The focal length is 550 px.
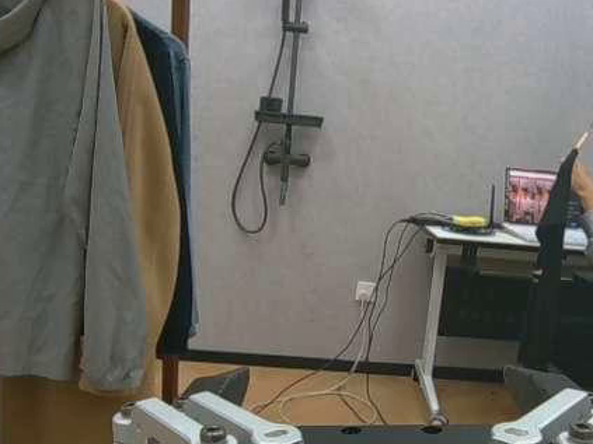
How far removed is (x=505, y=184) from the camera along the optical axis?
2157 millimetres

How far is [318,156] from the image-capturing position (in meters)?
2.366

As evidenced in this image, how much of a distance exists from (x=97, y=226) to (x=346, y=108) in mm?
1642

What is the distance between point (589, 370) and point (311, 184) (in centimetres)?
129.9

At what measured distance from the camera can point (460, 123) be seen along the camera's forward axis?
7.594 feet

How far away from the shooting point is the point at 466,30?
2.261 meters

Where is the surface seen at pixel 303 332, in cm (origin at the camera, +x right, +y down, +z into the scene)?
(3.4, 49.9, 247.5)

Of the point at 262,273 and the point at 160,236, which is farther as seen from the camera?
the point at 262,273

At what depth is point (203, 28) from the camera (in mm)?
2325

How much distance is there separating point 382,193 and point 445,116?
1.371 ft

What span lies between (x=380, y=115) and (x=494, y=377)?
1.264m

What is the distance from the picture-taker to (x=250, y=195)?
2403mm

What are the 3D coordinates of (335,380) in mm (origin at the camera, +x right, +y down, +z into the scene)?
(173, 695, 2390)

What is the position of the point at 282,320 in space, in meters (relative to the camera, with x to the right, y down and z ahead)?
(-0.059, 0.440, 2.471)

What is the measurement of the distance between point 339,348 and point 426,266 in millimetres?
536

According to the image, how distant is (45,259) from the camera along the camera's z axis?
879 mm

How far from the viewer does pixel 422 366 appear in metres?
2.271

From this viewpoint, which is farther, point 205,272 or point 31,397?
point 205,272

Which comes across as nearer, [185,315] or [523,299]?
[185,315]

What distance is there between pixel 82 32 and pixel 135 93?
120mm

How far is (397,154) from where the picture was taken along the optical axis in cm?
234.7
